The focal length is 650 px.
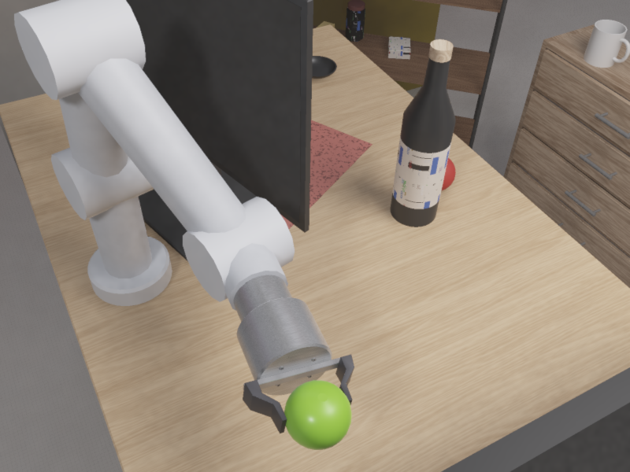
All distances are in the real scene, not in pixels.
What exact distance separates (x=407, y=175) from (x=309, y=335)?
429 millimetres

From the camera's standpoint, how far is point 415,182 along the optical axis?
984 mm

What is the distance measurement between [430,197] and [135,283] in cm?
45.9

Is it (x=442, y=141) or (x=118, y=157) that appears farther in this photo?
(x=442, y=141)

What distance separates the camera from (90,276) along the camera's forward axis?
3.011 ft

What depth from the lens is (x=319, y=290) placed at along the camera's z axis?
0.951 m

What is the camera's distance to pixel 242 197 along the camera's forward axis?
1075 mm

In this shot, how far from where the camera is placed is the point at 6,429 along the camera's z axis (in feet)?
5.745

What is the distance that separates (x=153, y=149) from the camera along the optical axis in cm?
67.1

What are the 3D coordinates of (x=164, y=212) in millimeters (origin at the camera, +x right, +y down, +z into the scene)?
(-243, -39, 1047)

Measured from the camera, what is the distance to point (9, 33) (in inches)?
51.73

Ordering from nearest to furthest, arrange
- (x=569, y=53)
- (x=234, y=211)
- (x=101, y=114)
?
(x=101, y=114), (x=234, y=211), (x=569, y=53)

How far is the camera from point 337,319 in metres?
0.914

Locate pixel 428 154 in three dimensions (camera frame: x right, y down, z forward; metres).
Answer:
(0.164, -0.118, 0.944)

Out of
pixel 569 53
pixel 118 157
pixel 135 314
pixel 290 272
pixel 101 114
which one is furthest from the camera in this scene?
pixel 569 53

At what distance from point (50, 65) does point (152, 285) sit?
14.99 inches

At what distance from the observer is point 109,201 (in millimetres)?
799

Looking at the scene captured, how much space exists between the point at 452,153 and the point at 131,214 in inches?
24.02

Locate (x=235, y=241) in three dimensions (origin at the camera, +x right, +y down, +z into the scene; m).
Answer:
(-0.086, 0.006, 0.705)

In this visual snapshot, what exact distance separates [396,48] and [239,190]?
47.85 inches

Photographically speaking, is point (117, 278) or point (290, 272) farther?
point (290, 272)

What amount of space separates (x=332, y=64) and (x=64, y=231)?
0.657 metres

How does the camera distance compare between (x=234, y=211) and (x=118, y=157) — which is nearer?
(x=234, y=211)
